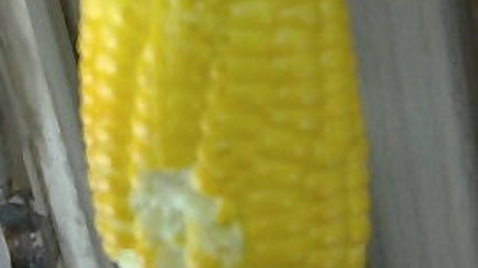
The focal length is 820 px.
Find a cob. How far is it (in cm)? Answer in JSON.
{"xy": [221, 140], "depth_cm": 11.7}
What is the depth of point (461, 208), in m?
0.194
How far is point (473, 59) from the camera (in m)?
0.180
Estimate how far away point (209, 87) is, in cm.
11.7
